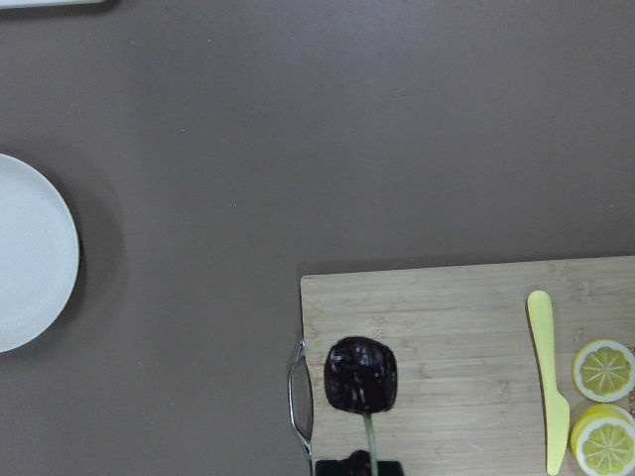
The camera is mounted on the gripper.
What is the depth value of point [42, 42]? 0.474 metres
Give the depth of point [372, 315] relative to the camera. 0.440 metres
How far off is point [542, 447] from point [22, 348]? 0.525 metres
In this picture, how far from the camera is point [542, 447]? 0.431 metres
Camera distance of point [124, 126]? 0.469 metres
At what distance from the camera does point [22, 348] appear? 0.472 metres
Distance of point [280, 290] from the lens? 0.461 metres
